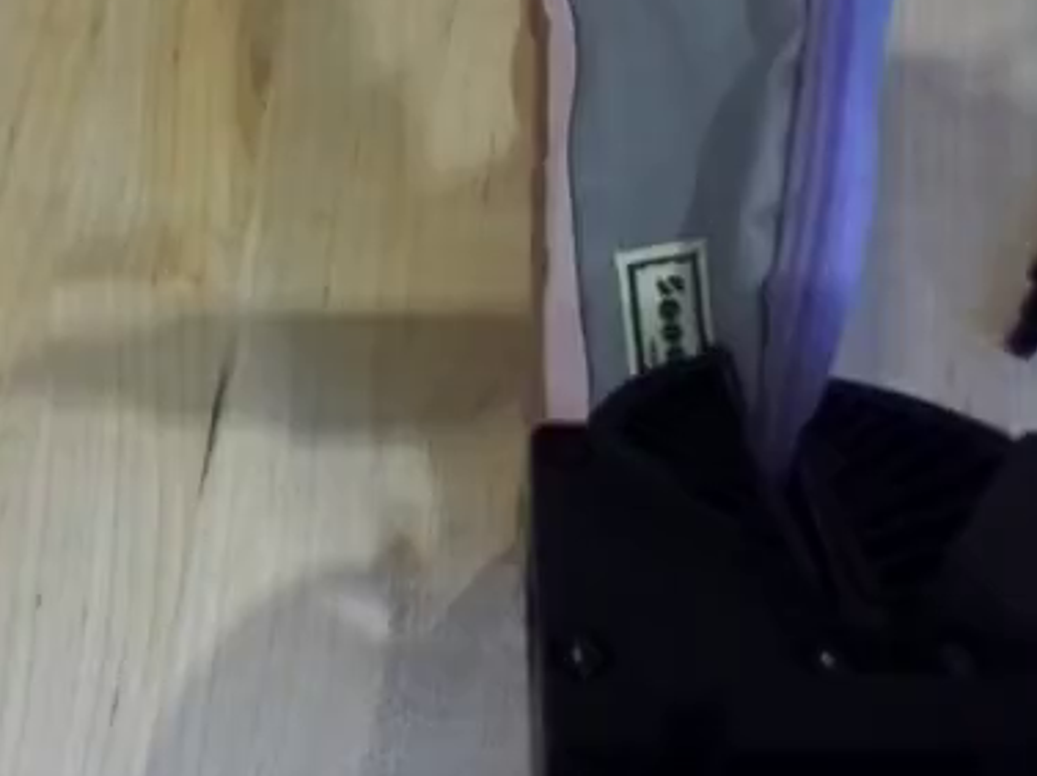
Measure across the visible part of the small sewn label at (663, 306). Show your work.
True size ≈ 1.7 cm
Opposite edges: (622, 311), (707, 301)
Size in the image = √((707 − 622)² + (311 − 301)²) = 86 px
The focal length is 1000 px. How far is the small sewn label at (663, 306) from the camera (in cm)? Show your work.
Depth = focal length × true size / size in the image = 1000 × 1.7 / 86 = 19.8 cm
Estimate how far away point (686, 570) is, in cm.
13.8
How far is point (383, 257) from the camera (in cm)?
26.4
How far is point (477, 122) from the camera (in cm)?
27.4
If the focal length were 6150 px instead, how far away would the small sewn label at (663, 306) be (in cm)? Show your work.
Depth = focal length × true size / size in the image = 6150 × 1.7 / 86 = 121.6 cm
